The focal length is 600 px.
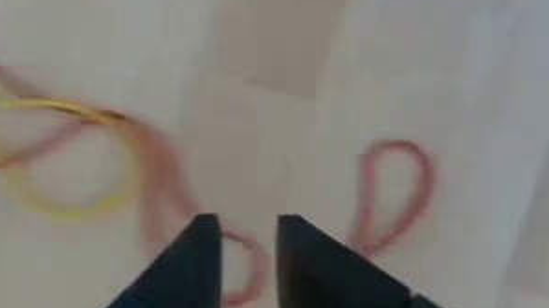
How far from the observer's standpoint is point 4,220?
0.20 meters

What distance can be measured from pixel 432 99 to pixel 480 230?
0.176 feet

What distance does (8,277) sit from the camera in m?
0.20

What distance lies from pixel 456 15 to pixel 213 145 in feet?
0.35

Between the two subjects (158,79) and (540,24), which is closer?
(158,79)

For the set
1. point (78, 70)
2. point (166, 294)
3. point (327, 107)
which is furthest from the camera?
point (327, 107)

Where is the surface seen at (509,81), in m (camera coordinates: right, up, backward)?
(0.089, 0.028, -0.246)

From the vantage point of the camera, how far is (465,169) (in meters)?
0.24

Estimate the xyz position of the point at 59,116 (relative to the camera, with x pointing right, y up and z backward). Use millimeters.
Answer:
(-78, 14, -208)

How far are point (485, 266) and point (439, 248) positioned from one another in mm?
20

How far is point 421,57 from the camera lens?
0.24m

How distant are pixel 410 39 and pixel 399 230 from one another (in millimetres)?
73

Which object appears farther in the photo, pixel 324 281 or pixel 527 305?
pixel 527 305

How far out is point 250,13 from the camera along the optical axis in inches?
8.76

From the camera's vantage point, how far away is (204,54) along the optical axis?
0.719 ft

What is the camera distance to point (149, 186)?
21.6 cm

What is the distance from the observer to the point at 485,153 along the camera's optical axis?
0.24 m

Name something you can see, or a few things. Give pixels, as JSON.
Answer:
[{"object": "red band", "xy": [156, 165]}]
